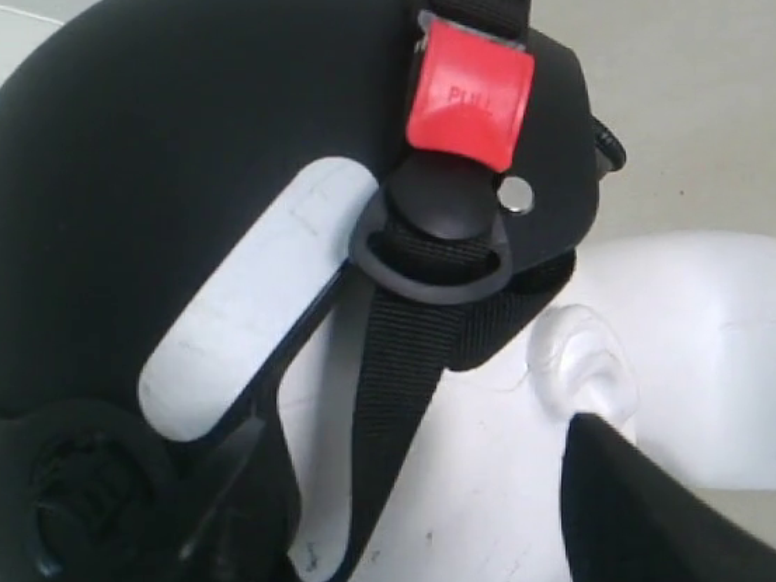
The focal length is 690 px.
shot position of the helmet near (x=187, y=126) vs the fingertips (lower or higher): Higher.
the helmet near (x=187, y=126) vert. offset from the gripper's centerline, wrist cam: Up 5.0 cm.
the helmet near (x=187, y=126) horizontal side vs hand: Left.
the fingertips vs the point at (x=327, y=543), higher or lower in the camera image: Higher.
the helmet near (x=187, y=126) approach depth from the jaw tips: 5.4 cm.
